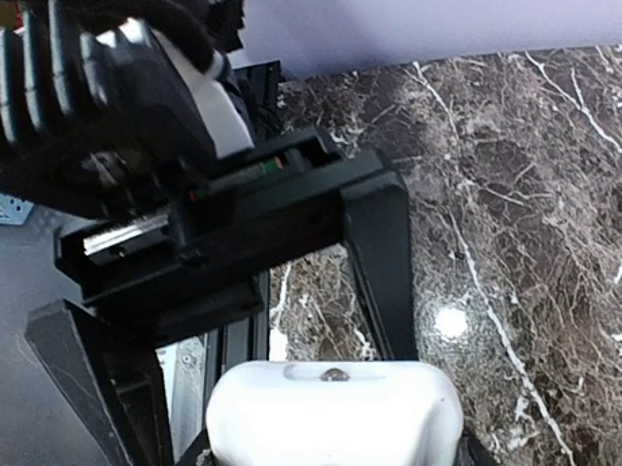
camera-nearest of pixel (110, 219) and pixel (375, 96) = pixel (110, 219)
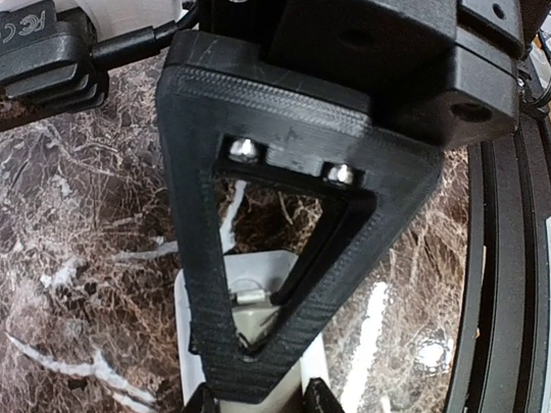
camera-nearest of pixel (35, 293) and pixel (202, 63) = pixel (202, 63)
